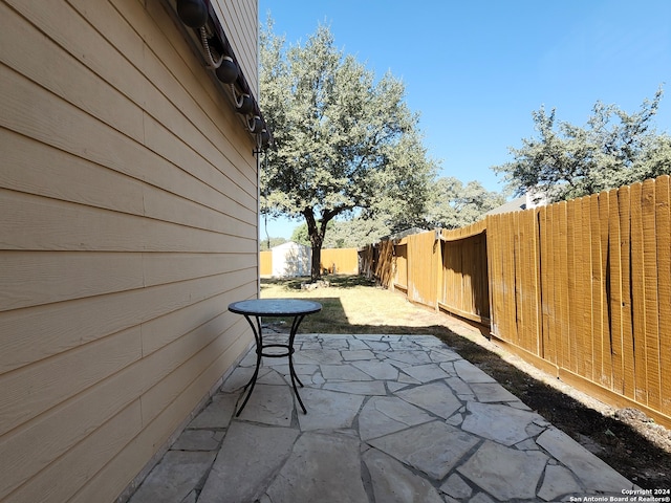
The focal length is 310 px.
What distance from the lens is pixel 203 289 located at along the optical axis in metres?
2.39

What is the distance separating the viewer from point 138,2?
1558 mm

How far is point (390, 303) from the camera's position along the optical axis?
25.1ft

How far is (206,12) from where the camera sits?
1719 mm

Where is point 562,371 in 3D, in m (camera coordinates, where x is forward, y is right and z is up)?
(2.77, 2.02, -1.07)

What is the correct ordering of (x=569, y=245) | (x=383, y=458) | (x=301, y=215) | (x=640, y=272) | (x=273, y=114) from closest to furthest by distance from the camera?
(x=383, y=458), (x=640, y=272), (x=569, y=245), (x=273, y=114), (x=301, y=215)

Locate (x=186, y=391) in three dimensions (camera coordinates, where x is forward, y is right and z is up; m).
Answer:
(2.04, -0.98, -0.92)

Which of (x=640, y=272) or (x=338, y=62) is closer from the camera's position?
(x=640, y=272)

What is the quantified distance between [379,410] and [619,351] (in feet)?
5.75

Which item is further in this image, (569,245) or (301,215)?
(301,215)

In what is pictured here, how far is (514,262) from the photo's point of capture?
353 centimetres

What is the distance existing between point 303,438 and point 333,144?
29.4ft

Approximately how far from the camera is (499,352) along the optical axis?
3.68m

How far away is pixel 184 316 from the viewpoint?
2031mm

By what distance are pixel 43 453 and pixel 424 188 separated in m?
10.8

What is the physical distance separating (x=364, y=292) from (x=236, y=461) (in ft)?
26.8

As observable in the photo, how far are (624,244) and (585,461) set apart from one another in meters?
1.42

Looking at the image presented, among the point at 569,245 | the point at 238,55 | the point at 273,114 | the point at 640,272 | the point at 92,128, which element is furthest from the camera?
the point at 273,114

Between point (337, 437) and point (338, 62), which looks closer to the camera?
point (337, 437)

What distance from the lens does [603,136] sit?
13695mm

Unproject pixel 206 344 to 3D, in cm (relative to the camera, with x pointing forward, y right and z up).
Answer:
(239, -100, -72)

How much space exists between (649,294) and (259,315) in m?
2.52

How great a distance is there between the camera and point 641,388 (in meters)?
2.04
